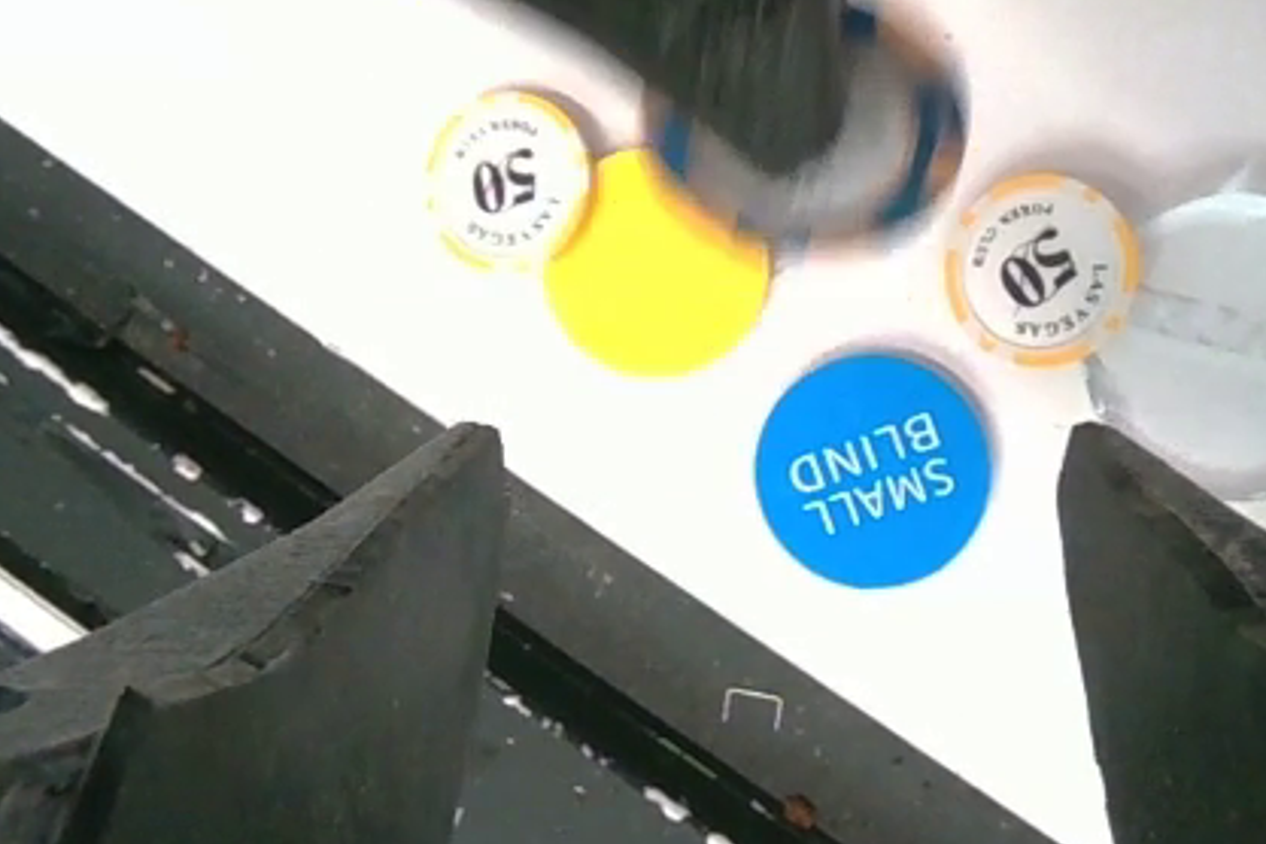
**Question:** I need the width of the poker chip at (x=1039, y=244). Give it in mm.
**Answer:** My estimate is 38 mm.

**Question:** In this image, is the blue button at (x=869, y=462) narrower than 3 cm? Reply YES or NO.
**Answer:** NO

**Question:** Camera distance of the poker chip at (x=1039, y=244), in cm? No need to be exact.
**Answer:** The poker chip at (x=1039, y=244) sits about 27 cm away.

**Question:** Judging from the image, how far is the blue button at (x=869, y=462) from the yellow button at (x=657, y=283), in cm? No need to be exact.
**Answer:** The distance is about 6 cm.

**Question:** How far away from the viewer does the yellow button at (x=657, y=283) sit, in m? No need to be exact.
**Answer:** Roughly 0.28 m from the viewpoint.

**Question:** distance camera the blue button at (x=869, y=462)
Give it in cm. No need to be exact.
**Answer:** Around 28 cm.

